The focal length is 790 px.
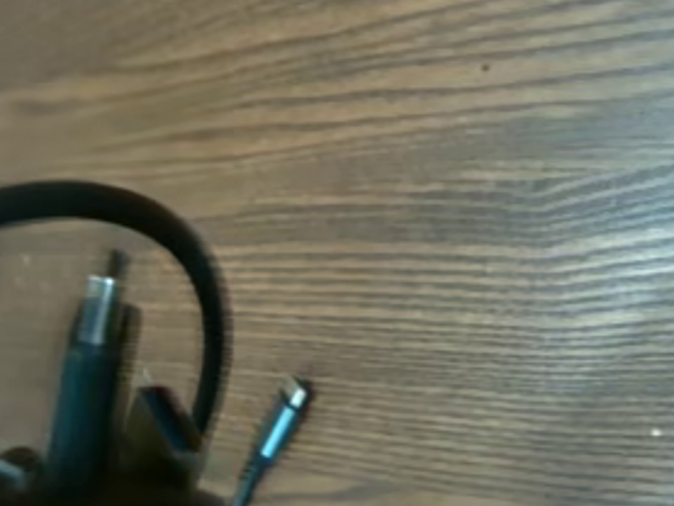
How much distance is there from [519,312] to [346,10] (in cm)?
12.2

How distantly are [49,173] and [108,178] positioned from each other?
0.139ft

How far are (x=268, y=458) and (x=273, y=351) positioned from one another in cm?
3.6

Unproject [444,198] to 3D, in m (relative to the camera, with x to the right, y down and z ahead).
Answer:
(0.033, -0.017, 0.243)

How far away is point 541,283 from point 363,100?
0.289 feet

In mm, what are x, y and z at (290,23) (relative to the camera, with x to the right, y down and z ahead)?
(-17, -85, 287)

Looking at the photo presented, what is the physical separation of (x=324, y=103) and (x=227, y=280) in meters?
0.075

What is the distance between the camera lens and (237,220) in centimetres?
29.5

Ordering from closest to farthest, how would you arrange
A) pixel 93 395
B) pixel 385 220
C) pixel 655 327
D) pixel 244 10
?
1. pixel 93 395
2. pixel 655 327
3. pixel 385 220
4. pixel 244 10

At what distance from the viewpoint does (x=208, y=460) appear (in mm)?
295

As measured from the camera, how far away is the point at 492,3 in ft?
0.777

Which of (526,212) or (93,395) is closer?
(93,395)

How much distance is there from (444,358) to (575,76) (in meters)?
0.092

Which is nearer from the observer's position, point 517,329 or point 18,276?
point 517,329

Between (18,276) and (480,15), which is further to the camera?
(18,276)

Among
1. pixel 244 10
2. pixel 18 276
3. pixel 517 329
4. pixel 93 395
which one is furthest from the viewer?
pixel 18 276

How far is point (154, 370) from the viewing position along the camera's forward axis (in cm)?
31.6

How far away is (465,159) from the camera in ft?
0.785

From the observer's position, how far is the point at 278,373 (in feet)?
0.912

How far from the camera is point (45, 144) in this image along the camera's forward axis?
0.373m

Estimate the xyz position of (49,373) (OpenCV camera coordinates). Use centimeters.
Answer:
(-12.5, 5.2, 35.7)

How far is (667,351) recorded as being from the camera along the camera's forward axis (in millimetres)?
200

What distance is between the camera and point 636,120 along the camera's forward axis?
208mm
